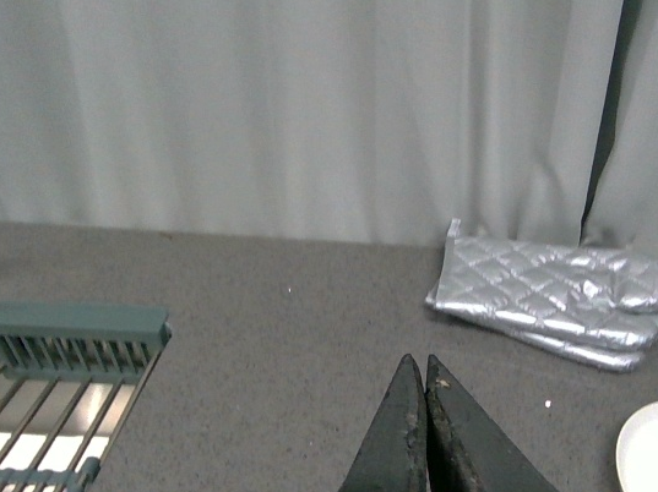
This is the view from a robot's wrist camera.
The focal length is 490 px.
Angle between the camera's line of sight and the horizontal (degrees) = 33
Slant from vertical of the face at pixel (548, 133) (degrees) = 5
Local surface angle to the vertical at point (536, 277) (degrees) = 87
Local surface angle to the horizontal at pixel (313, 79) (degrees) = 87
